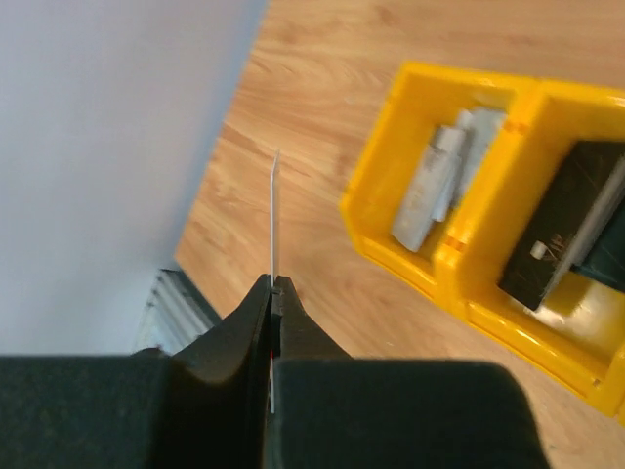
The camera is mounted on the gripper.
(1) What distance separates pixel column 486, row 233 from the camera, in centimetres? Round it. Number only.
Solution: 30
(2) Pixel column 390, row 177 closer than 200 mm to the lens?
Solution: no
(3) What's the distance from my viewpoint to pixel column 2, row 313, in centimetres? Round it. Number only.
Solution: 66
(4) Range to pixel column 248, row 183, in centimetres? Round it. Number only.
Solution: 65
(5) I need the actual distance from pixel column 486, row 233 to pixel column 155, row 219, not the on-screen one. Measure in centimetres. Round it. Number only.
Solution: 62
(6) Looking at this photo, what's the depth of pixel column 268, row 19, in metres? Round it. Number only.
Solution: 0.69
